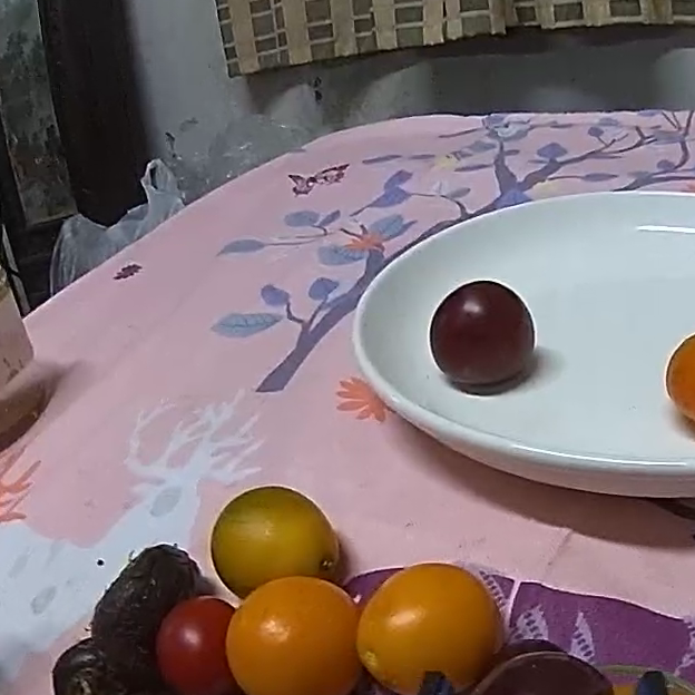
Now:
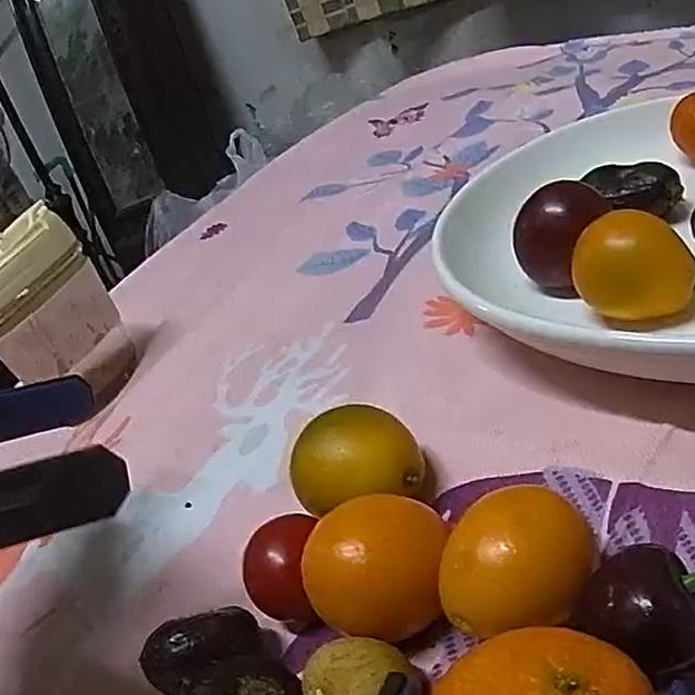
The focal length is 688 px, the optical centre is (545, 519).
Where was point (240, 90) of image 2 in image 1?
[162, 118]
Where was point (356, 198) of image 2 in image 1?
[273, 259]
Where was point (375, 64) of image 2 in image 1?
[298, 109]
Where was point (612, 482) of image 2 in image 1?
[514, 581]
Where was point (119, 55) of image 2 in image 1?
[55, 64]
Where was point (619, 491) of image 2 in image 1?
[521, 590]
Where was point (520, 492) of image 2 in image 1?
[437, 592]
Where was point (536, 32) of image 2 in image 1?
[459, 99]
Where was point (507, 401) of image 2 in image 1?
[416, 493]
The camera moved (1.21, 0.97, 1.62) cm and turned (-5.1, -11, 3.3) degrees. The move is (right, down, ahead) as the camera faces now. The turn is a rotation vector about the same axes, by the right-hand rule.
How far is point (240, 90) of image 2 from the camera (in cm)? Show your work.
Same point in image 1: (162, 118)
Lens distortion: too large to triangulate
Depth by eye ≈ 132.4 cm
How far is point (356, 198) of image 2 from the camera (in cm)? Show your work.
Same point in image 1: (273, 259)
Lens distortion: too large to triangulate
Depth by eye ≈ 42.2 cm
